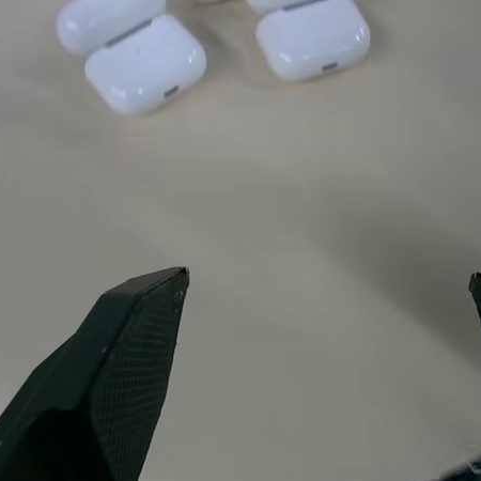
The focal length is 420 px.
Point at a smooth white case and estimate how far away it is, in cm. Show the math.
Position in the image: (308, 40)
Endpoints: (264, 53), (365, 22)
Apparent size = sqrt((365 - 264)**2 + (53 - 22)**2) = 106 px
True size ~ 5.1 cm
Depth = focal length * true size / apparent size = 420 * 5.1 / 106 = 20.2 cm
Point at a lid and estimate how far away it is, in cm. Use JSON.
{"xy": [90, 24], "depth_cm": 20.4}
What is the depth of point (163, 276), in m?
0.090
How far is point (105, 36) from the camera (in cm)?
20.8
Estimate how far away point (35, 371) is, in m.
0.061
